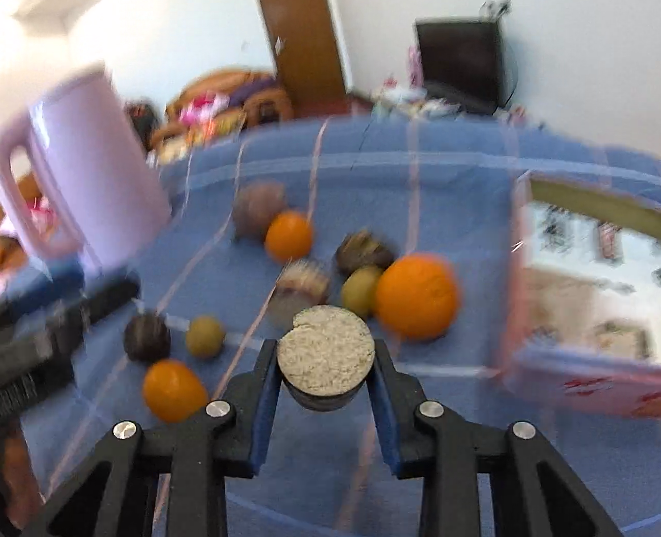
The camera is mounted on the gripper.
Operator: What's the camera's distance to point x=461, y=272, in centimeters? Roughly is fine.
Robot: approx. 20 centimeters
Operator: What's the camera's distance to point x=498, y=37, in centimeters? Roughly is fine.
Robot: approx. 96 centimeters
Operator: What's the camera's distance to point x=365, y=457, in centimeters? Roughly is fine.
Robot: approx. 13 centimeters
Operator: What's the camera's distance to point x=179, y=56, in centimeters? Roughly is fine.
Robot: approx. 305 centimeters
